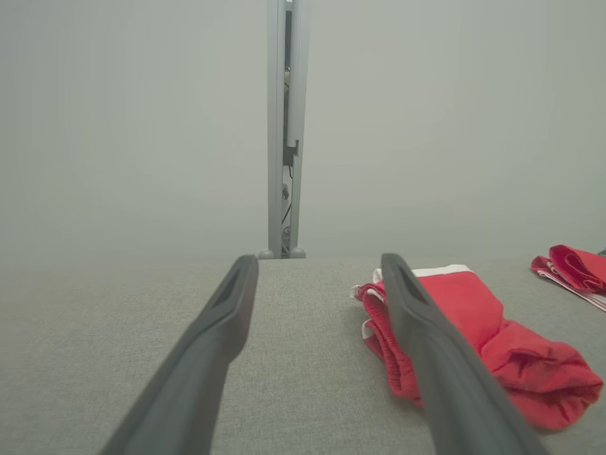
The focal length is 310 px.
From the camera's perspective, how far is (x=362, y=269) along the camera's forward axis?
44.5 cm

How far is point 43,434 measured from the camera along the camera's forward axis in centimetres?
20.7

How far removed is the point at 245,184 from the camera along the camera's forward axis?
0.710 metres

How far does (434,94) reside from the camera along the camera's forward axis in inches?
26.82

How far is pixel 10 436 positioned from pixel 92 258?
603 millimetres

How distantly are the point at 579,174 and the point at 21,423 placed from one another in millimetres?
1144

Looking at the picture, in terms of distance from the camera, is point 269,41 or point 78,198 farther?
point 78,198

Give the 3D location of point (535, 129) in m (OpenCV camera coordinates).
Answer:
(0.577, -0.244, 0.727)

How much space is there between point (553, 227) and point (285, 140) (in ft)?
2.635

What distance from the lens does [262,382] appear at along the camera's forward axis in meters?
0.247

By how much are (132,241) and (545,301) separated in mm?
787

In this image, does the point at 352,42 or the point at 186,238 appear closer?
the point at 352,42

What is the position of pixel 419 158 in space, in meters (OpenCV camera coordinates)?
(0.281, -0.165, 0.734)

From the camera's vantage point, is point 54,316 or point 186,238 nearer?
point 54,316

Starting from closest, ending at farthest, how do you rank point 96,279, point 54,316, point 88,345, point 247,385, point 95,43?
point 247,385 → point 88,345 → point 54,316 → point 96,279 → point 95,43

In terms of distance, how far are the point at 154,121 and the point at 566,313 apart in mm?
749

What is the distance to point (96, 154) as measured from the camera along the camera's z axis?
0.651 meters

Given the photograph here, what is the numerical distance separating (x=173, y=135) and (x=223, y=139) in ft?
0.320

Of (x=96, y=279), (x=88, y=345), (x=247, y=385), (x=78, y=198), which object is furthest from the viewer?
(x=78, y=198)

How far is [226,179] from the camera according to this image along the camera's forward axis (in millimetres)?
701

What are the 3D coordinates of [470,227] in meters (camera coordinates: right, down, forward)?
(0.461, 0.000, 0.820)

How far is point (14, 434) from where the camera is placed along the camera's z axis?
0.206m

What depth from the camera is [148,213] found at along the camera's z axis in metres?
0.708
